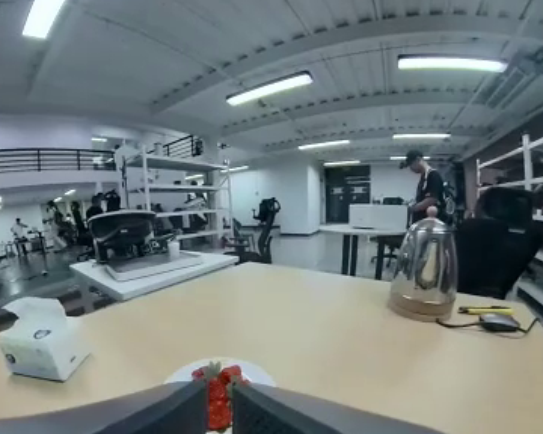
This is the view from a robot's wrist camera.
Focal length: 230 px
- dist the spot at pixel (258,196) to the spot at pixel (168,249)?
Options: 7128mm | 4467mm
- 4467mm
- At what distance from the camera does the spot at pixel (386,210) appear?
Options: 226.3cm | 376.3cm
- 226.3cm
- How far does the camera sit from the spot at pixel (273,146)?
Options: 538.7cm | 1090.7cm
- 538.7cm
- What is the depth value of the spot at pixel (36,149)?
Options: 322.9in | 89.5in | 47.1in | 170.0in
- 170.0in
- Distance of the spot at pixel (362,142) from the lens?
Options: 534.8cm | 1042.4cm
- 534.8cm
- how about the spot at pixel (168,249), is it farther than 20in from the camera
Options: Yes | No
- Yes
